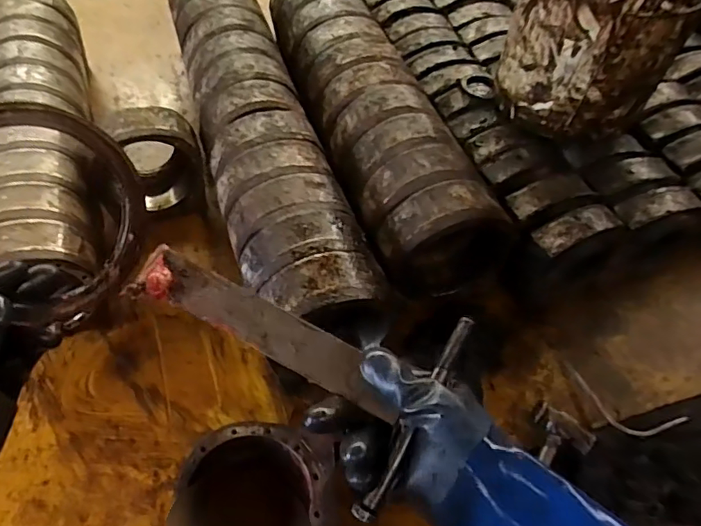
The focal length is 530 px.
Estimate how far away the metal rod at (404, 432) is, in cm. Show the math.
Edges: (473, 321), (358, 521)
Physical size ≈ 15.6 cm
Size in pixels = √((473 - 358)² + (521 - 321)²) = 231 px
Depth = focal length · physical size / size in pixels = 530 · 15.6 / 231 = 35.8 cm
